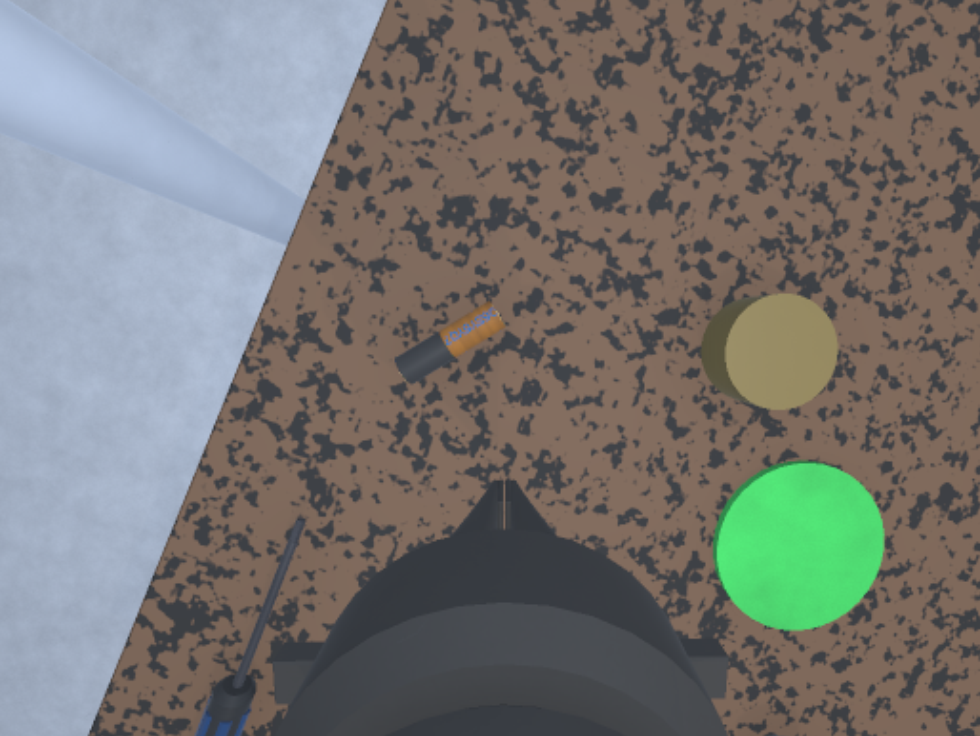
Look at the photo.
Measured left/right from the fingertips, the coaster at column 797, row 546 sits 15 centimeters right.
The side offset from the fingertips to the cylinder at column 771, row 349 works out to 12 centimeters right.
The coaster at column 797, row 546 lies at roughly 21 centimeters from the camera.
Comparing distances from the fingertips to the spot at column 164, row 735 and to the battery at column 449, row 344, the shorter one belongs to the battery at column 449, row 344.
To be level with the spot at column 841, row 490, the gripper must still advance 3 centimeters.
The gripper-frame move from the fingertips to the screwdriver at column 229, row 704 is 12 centimeters left, 10 centimeters down and 0 centimeters forward.
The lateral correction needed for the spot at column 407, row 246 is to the left.
